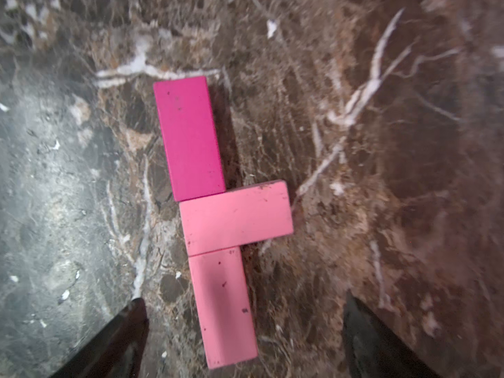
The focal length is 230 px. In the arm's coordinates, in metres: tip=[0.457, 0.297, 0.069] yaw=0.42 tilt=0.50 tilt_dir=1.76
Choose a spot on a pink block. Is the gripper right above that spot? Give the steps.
Pink block: pixel (223, 307)
Spot straight below the gripper: (237, 273)
Error right in the picture ~ -0.007 m
Error up in the picture ~ -0.019 m
Picture right, in the arm's axes = (cos(yaw), sin(yaw)) = (cos(0.42), sin(0.42)) = (0.913, 0.408)
Picture up, in the arm's axes = (-sin(yaw), cos(yaw)) = (-0.408, 0.913)
Move = error right * picture right + error up * picture up = -0.007 * (0.913, 0.408) + (-0.019) * (-0.408, 0.913) = (0.001, -0.020) m
New position = tip + move = (0.457, 0.297) + (0.001, -0.020) = (0.458, 0.277) m
Distance to move = sqrt(0.001**2 + (-0.020)**2) = 0.02002 m
Lined up (within 0.02 m)? 0.02002 >= 0.02, so no
